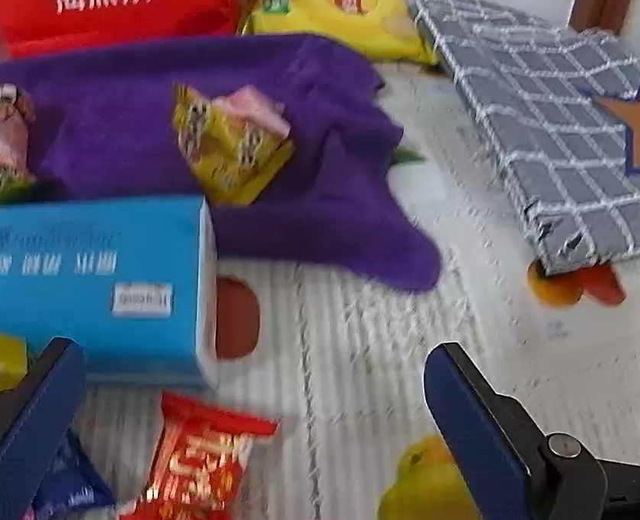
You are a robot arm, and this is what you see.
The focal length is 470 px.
please estimate depth for the spot at [322, 456]
Give it in mm. No need to be exact. Digits only.

212

How far away from the viewer does the spot at [258, 366] sit? Give it in mm. No need to be exact. Digits only.

238

Which of these two is further from the camera: the spot at [167, 221], the spot at [378, 21]?

spot at [378, 21]

Roughly how much farther back than the spot at [208, 399] is the spot at [362, 50]? Give it in mm. No need to be exact. Digits only.

175

